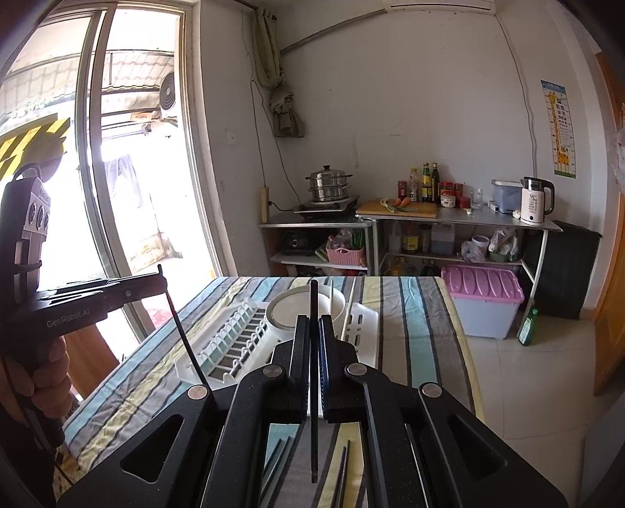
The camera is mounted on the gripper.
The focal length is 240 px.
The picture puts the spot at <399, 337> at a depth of 1.4 feet.
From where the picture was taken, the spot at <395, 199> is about 4.7 feet away.
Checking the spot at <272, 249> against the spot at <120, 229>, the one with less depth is the spot at <272, 249>.
